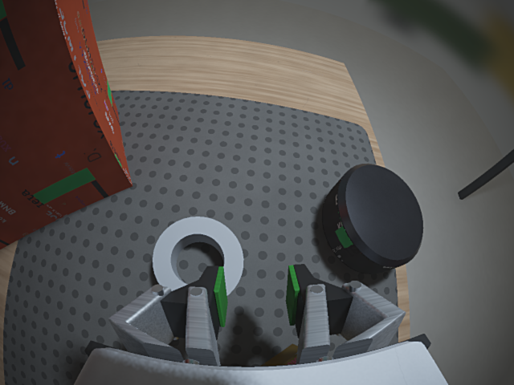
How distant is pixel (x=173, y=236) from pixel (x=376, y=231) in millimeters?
130
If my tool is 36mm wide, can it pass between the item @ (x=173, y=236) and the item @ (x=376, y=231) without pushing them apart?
yes
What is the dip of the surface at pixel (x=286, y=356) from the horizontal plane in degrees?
89
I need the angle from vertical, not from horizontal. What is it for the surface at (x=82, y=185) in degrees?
0
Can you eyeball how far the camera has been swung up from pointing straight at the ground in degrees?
30
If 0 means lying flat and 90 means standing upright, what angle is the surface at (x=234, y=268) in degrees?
0
